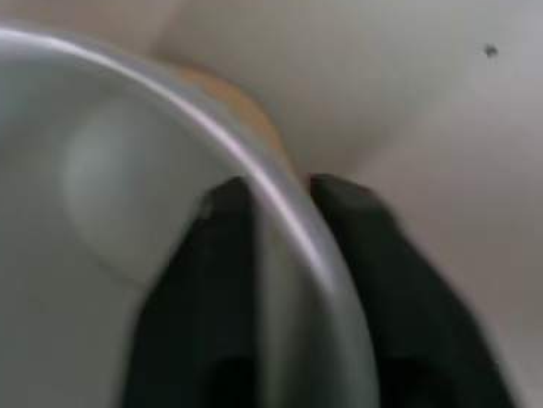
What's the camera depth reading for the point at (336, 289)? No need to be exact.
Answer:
7 cm
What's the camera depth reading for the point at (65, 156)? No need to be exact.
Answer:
13 cm
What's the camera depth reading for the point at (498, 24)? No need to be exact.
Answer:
13 cm
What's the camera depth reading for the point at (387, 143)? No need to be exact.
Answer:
14 cm
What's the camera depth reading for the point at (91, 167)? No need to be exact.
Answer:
14 cm
